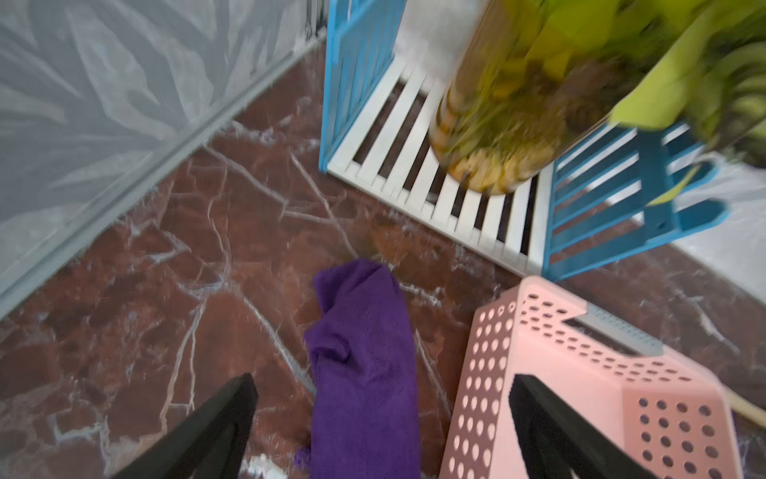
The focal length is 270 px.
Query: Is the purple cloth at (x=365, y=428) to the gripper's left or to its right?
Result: From what I can see, left.
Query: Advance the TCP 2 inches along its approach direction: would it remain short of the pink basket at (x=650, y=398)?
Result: Yes
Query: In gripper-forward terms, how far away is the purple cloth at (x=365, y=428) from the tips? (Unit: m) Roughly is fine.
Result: Around 0.06 meters to go.
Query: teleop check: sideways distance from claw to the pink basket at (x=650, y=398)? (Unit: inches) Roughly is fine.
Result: 11 inches to the right, roughly.
